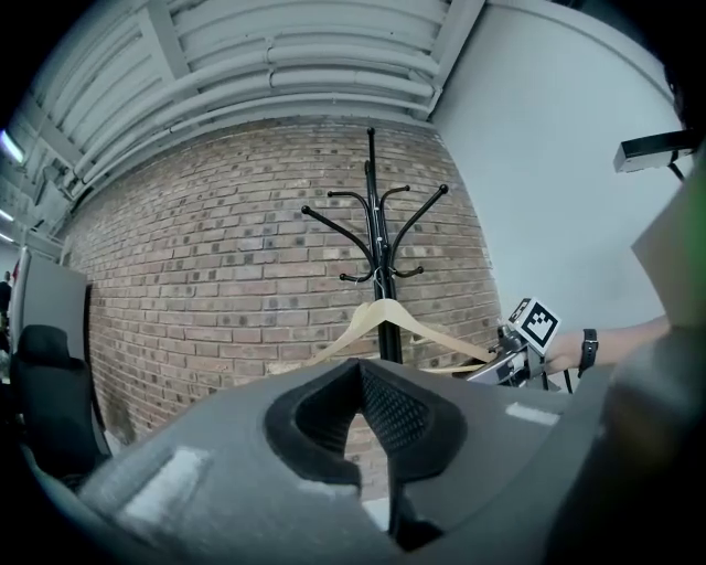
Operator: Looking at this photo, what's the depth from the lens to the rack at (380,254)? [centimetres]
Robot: 40.9 cm from the camera.
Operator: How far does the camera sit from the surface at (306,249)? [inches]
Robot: It's about 23.7 in away.
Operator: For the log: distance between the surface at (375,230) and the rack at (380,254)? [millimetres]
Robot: Best guess: 71 mm.
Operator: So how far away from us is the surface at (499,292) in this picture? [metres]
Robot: The surface at (499,292) sits about 0.673 m away.
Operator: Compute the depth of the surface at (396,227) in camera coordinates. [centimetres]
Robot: I'd estimate 67.2 cm.
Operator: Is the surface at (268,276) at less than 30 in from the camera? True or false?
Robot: True
